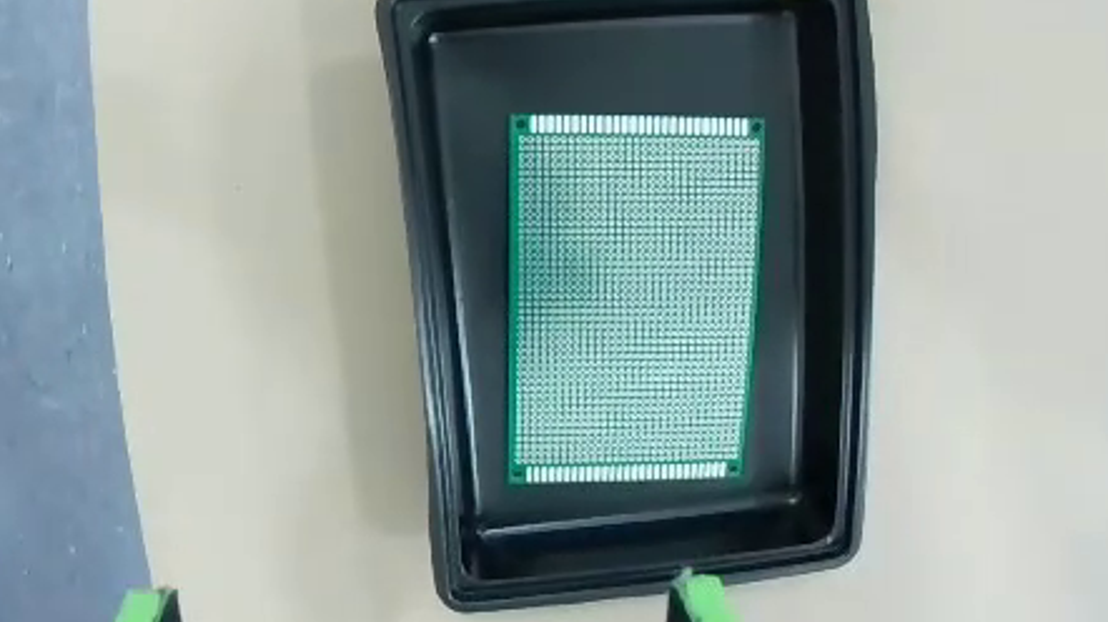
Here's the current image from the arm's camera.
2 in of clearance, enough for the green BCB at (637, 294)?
nope

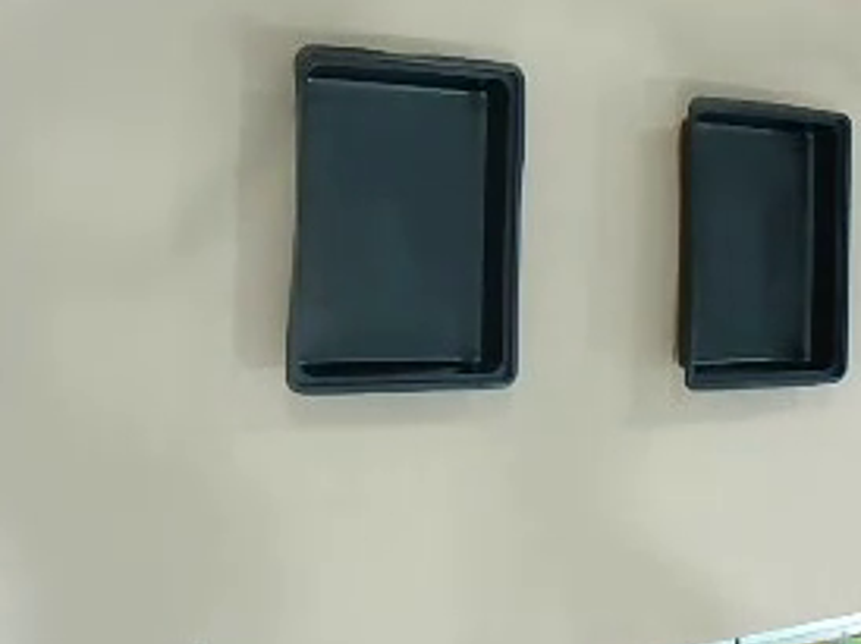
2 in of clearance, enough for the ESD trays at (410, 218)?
nope

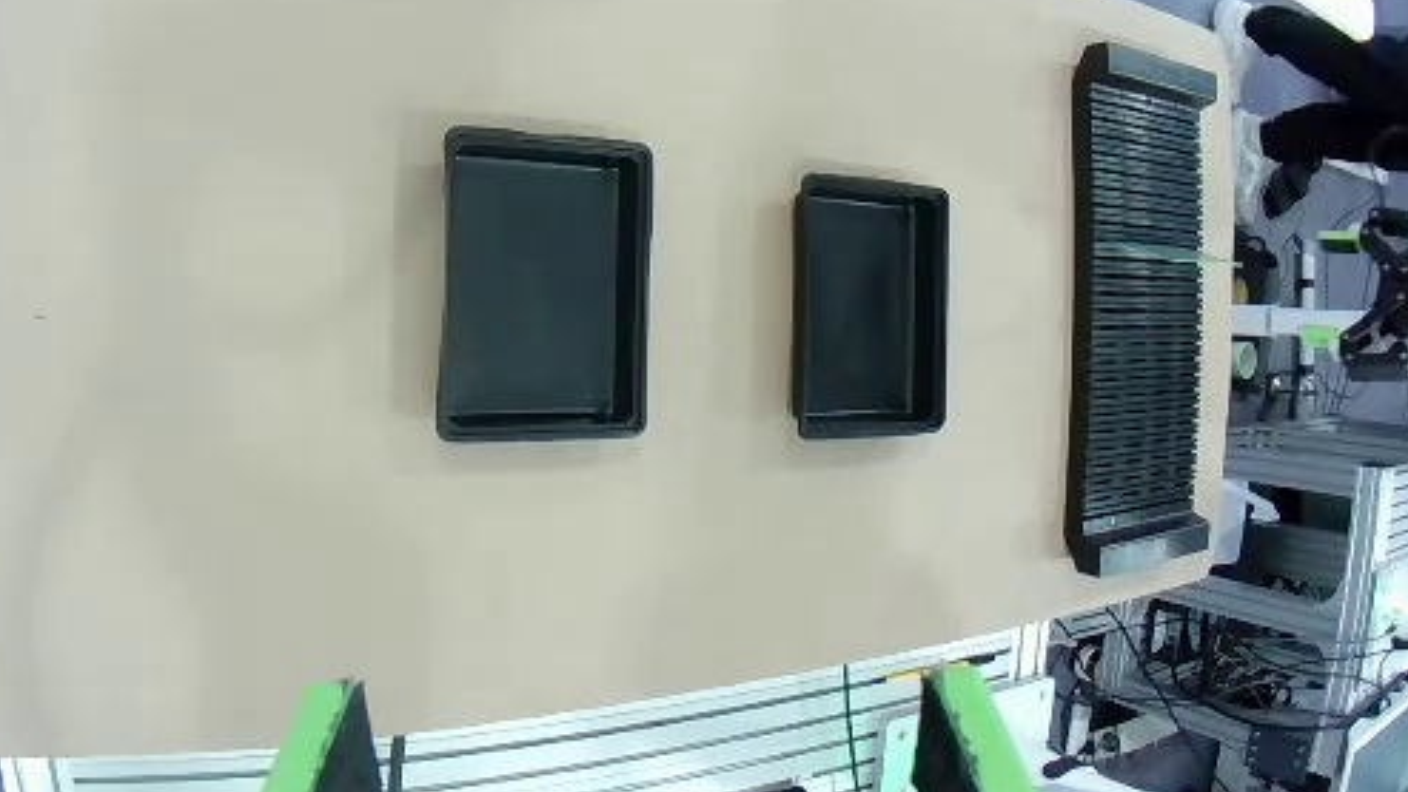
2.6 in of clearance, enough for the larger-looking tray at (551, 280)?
nope

